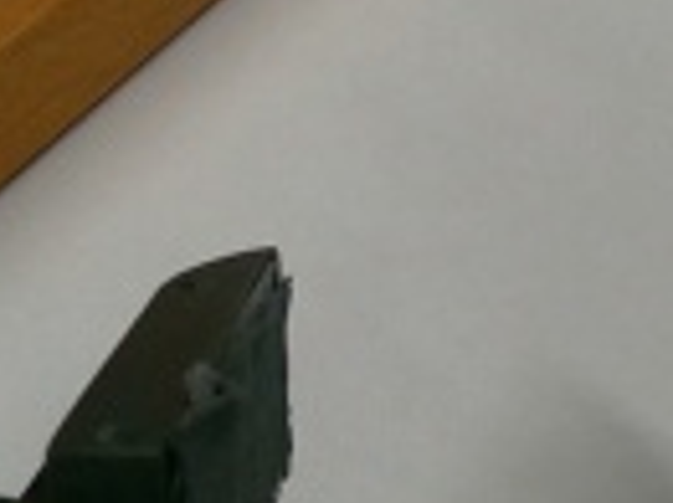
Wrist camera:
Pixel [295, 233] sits 153 mm from the camera.
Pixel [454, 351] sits 140 mm from the camera.
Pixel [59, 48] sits 157 mm from the camera.
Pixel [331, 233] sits 152 mm from the camera.
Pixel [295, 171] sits 158 mm from the camera.
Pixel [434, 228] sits 150 mm from the camera.
